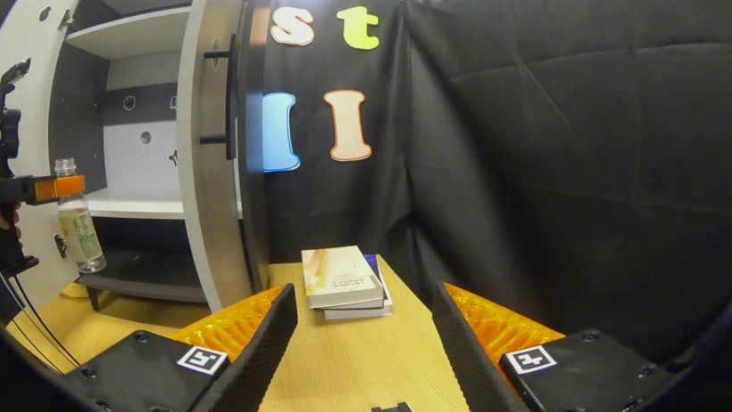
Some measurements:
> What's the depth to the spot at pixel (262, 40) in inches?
22.6
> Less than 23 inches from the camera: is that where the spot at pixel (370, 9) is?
no
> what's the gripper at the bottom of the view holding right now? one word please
nothing
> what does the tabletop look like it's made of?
it looks like light-colored wood.
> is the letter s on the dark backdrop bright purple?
no, the s on the backdrop is a pale whitish color with an orange edge.
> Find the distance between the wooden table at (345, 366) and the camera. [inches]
20.4
